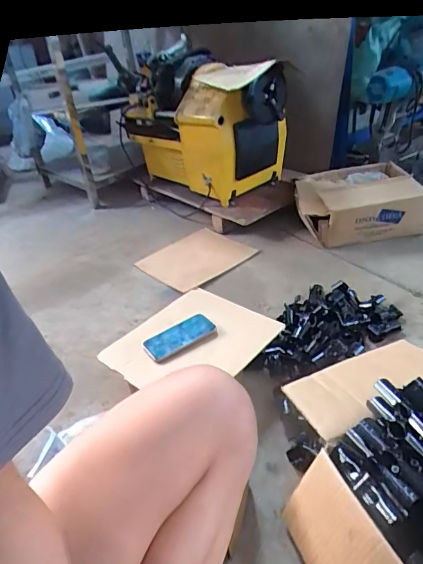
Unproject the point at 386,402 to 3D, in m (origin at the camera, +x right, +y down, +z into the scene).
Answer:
(0.258, 0.178, 0.649)

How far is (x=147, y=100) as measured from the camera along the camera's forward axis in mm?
1622

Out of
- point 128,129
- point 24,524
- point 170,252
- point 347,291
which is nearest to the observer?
point 24,524

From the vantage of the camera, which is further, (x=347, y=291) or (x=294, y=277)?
(x=294, y=277)

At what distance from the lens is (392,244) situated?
51.82 inches

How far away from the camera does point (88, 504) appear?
422 millimetres

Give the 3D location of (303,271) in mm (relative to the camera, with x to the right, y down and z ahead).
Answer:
(269, -31, 1290)

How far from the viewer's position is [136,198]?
1.876 m

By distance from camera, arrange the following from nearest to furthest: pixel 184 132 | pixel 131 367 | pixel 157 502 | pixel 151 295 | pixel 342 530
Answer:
pixel 157 502, pixel 342 530, pixel 131 367, pixel 151 295, pixel 184 132

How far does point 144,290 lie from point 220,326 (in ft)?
1.357

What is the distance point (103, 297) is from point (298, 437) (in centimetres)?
72.5

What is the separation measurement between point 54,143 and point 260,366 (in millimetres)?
2067

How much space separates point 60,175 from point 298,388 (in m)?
1.651

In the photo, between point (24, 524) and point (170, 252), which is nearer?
point (24, 524)

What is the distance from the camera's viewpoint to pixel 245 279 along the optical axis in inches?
51.95

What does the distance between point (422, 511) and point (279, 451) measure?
291 mm

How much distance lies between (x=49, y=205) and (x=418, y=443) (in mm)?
1830

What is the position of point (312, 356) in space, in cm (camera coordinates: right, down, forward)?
(21.3, 15.7, 93.0)

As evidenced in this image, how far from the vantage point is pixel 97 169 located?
186.0cm

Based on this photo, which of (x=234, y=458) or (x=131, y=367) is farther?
(x=131, y=367)

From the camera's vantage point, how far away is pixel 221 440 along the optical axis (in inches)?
17.25

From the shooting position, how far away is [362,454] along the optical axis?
61.0 cm

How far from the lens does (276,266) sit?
4.397 ft
